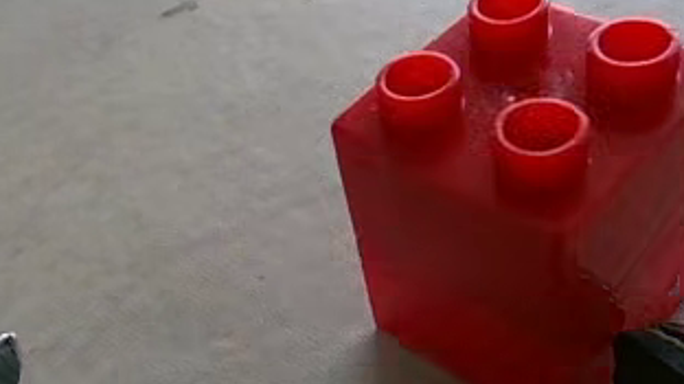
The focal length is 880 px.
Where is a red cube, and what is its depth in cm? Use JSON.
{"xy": [536, 200], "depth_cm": 8.7}
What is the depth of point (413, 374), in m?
0.118
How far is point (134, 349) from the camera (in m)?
0.131
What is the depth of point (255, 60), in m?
0.175
